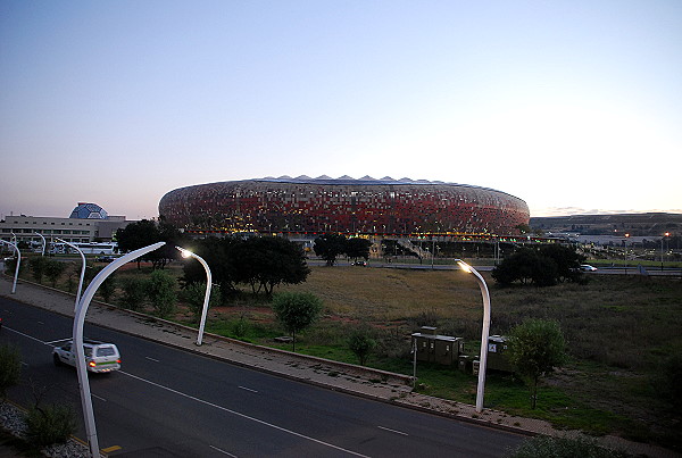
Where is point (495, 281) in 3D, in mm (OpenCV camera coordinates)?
(18961, 6437, 60375)

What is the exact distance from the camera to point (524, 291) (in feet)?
160

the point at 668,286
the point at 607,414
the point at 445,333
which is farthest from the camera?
the point at 668,286

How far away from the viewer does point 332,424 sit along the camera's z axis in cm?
1348

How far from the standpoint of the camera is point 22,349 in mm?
20516

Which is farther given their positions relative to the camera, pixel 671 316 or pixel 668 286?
pixel 668 286

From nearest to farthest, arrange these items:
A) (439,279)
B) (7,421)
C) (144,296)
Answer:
(7,421) < (144,296) < (439,279)

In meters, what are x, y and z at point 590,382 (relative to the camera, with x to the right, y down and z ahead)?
(9.17, 5.64, 18.03)

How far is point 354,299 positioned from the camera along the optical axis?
145 feet

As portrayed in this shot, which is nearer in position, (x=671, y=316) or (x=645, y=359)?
(x=645, y=359)

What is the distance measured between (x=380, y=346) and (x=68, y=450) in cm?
1500

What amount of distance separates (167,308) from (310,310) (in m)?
11.2

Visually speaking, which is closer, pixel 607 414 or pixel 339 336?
pixel 607 414

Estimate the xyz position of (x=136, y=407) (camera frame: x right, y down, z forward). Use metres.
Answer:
(-5.87, 5.14, 14.12)

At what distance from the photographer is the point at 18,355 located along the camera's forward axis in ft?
44.7

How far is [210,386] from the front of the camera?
16500mm

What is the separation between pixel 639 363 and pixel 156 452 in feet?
61.2

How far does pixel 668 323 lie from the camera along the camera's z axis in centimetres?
2752

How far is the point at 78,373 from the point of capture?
10.2 metres

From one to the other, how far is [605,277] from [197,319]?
156 ft

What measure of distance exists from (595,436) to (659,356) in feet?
35.2

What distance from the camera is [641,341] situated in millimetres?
23797

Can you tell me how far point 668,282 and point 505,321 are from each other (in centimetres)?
2823
